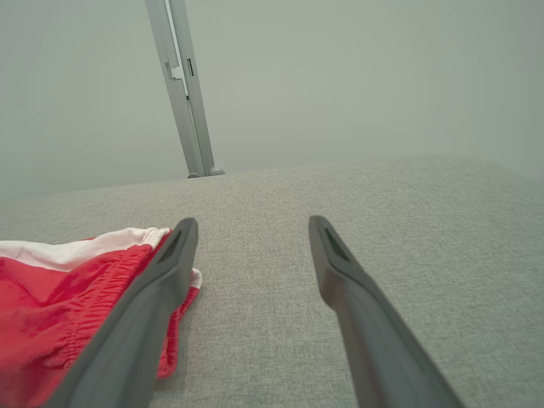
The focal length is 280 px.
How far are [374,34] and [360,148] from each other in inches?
9.97

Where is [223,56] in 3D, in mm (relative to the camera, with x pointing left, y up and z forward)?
(104, 318, 590)

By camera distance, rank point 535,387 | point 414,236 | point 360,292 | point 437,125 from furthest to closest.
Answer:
point 437,125
point 414,236
point 535,387
point 360,292

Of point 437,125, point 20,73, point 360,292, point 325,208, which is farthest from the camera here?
point 437,125

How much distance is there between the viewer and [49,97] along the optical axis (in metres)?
0.578

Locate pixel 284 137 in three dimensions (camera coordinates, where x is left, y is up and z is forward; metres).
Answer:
(-0.031, 0.165, 0.699)

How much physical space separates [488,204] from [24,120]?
886mm

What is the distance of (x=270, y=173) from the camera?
40.7cm

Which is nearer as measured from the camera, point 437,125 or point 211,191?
point 211,191

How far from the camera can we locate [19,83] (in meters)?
0.555

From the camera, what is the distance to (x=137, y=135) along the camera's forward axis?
64.7cm

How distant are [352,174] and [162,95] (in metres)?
0.467

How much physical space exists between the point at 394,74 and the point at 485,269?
54.6 cm

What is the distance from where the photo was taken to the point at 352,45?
0.604m

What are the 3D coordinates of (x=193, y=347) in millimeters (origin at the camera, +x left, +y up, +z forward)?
(51, -94, 178)

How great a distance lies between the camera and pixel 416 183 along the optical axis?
0.352 m

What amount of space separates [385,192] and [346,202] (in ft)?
0.168

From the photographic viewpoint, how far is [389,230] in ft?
0.893

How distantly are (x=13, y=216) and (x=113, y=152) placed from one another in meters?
0.360

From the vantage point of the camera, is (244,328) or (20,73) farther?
(20,73)

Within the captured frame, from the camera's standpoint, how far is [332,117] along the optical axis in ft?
2.242

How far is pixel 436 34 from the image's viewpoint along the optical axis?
0.608 meters
